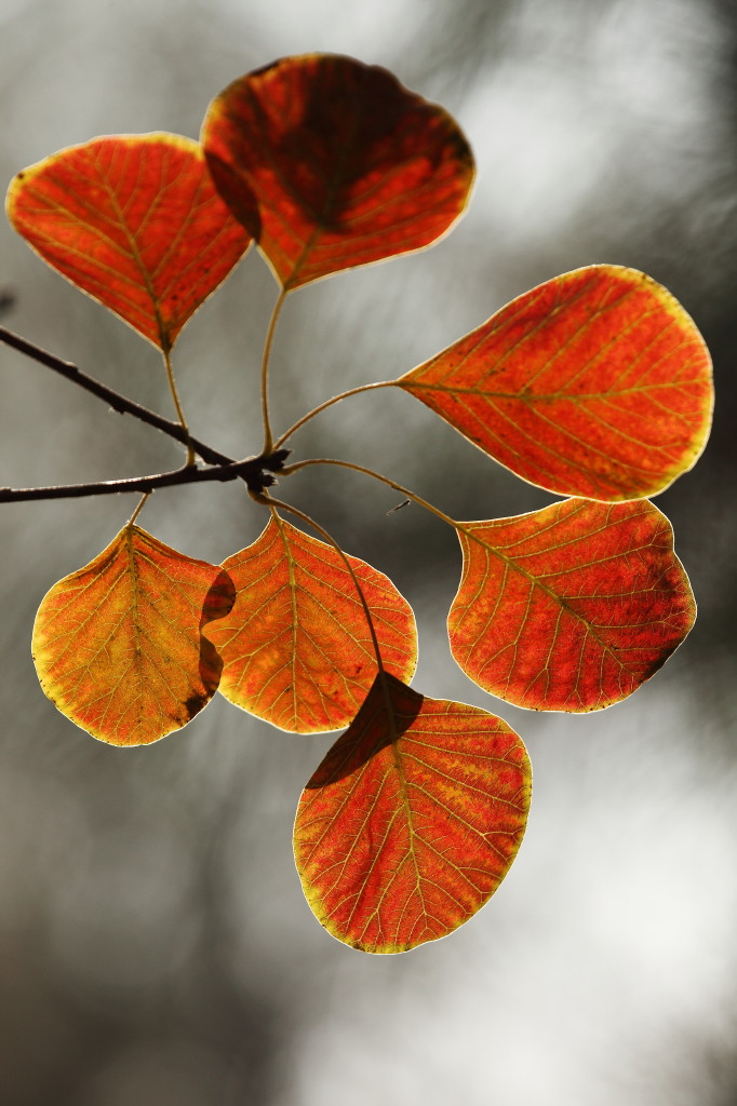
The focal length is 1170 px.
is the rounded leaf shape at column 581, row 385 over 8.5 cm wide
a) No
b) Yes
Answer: a
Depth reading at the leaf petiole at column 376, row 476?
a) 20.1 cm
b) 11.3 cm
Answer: a
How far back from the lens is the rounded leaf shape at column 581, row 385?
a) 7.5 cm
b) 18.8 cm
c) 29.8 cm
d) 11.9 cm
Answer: b
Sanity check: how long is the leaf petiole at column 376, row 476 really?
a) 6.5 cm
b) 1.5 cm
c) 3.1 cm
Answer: c
